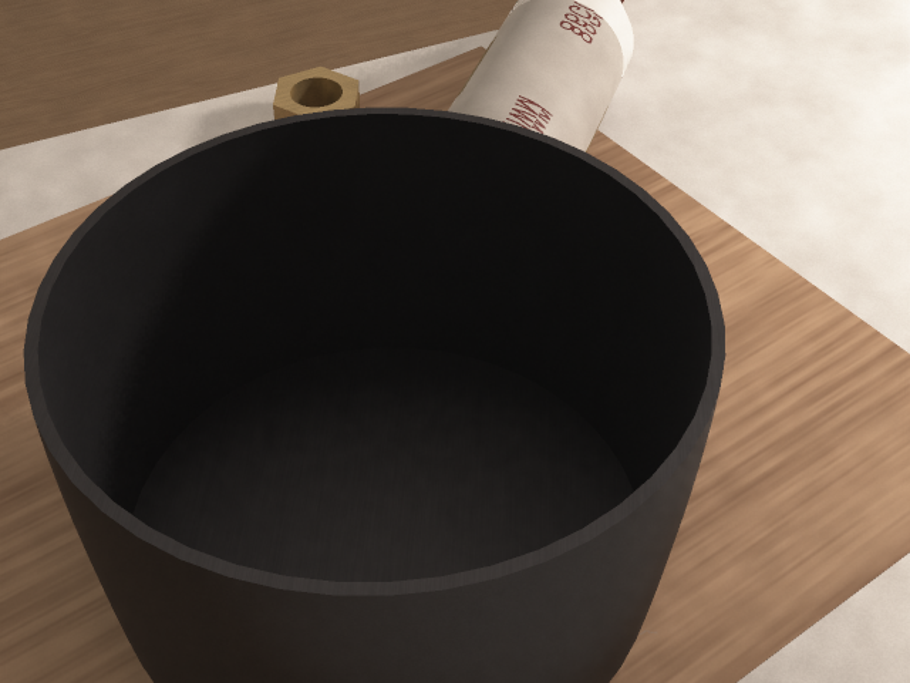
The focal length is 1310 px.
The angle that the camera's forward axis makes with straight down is 45°.
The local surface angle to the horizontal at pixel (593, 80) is 57°.
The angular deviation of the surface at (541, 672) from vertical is 4°.
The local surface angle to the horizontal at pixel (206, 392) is 84°.
